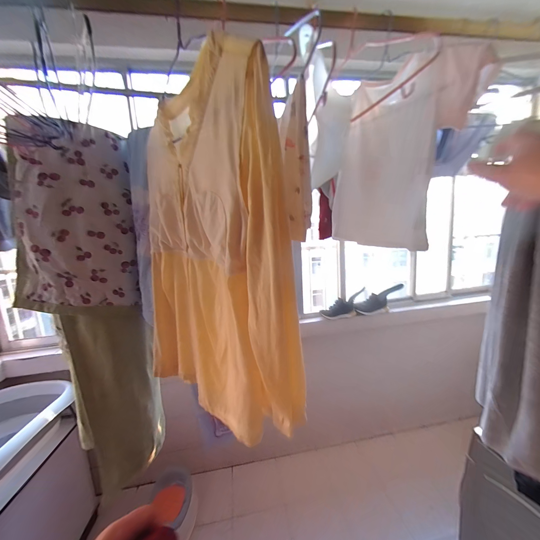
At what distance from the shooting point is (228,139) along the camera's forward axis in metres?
0.381

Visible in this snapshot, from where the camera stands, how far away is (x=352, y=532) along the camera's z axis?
4.180ft

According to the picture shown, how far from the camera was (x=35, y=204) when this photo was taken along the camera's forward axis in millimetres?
646

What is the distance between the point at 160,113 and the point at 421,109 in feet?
1.839

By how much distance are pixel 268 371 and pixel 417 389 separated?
7.366 ft

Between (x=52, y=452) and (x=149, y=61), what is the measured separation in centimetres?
201.9

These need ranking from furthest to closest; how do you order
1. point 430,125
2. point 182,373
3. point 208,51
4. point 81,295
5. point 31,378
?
point 31,378
point 81,295
point 182,373
point 430,125
point 208,51

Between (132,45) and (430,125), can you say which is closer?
(430,125)

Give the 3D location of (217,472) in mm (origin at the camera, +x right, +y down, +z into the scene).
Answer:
(-352, 1351, 1545)

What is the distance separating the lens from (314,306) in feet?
5.634

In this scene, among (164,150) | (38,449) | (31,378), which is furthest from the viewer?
(31,378)

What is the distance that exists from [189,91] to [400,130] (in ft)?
1.472

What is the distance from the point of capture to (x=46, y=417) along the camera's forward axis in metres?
0.998

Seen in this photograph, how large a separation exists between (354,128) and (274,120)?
38.4cm

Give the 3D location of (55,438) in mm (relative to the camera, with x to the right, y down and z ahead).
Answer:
(-1012, 795, 1094)

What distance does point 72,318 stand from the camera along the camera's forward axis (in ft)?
2.401

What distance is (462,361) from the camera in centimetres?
198.7

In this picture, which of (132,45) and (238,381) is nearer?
(238,381)

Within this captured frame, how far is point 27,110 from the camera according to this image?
1.802ft

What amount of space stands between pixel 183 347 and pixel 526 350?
891 mm

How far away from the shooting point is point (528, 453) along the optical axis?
2.045ft

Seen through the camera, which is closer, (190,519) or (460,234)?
(190,519)

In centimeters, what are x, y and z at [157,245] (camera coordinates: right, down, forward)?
(-28.9, -6.4, 59.4)
